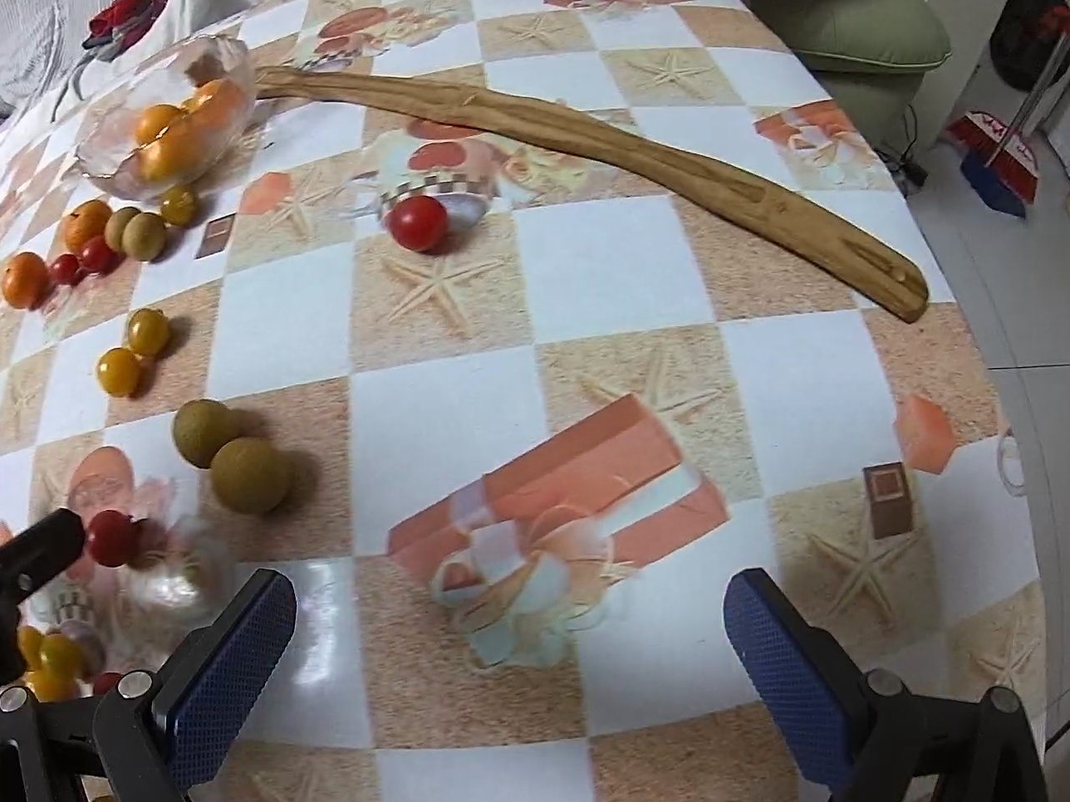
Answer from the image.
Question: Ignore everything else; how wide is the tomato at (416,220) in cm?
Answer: 2.2

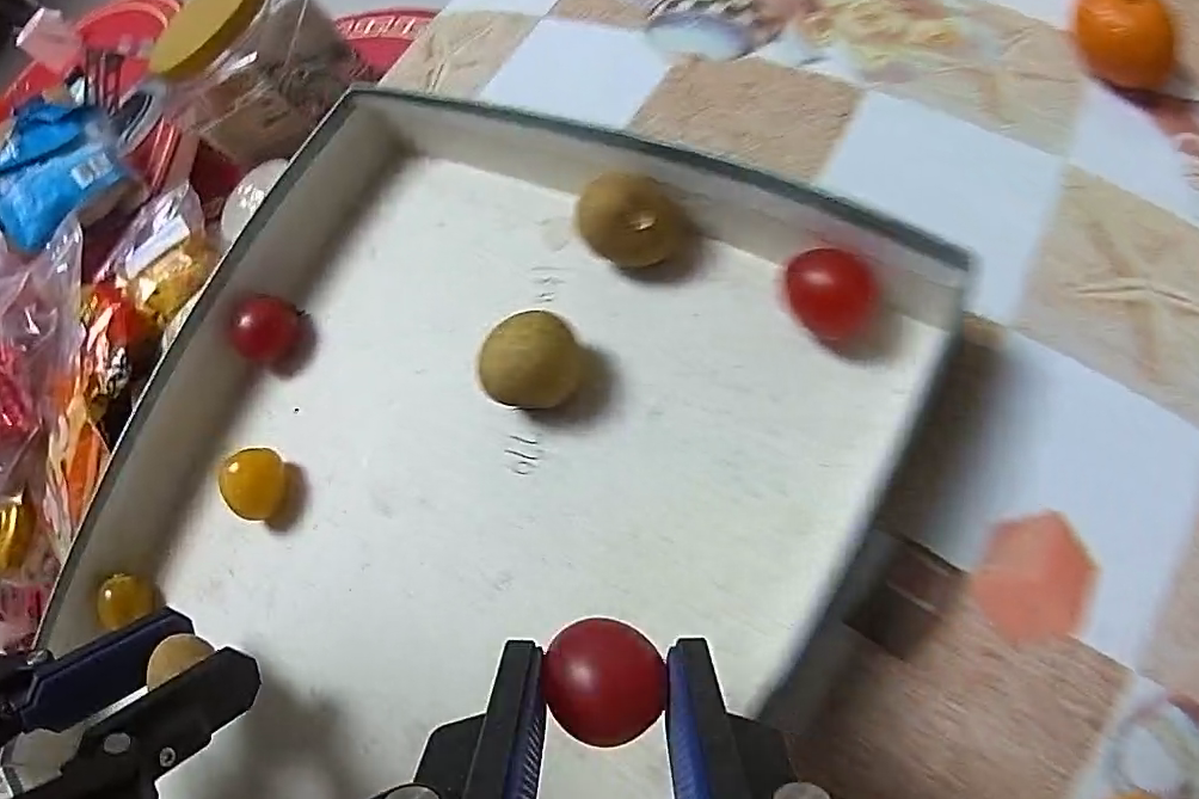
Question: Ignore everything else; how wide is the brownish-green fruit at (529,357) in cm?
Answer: 2.6

